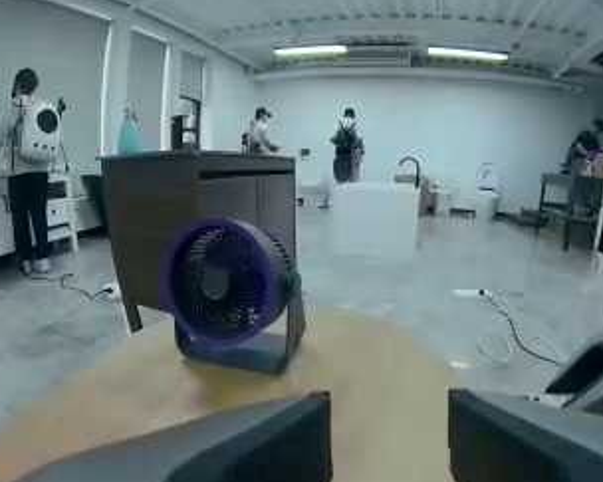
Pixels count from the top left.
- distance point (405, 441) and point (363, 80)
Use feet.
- 17.2ft
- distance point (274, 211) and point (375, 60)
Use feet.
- 13.6ft
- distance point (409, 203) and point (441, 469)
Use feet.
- 7.0ft
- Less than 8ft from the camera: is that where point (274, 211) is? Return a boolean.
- true
